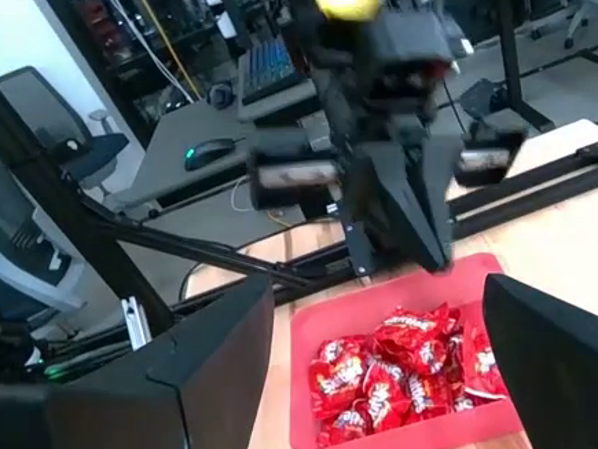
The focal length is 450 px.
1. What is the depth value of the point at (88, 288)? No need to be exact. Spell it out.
One hundred eighty centimetres.
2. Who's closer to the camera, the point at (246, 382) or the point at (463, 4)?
The point at (246, 382).
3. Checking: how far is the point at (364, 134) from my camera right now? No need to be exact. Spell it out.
Twenty-seven centimetres.
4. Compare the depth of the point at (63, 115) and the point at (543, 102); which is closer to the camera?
The point at (543, 102).
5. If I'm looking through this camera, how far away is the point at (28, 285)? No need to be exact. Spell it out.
One hundred fifty-eight centimetres.
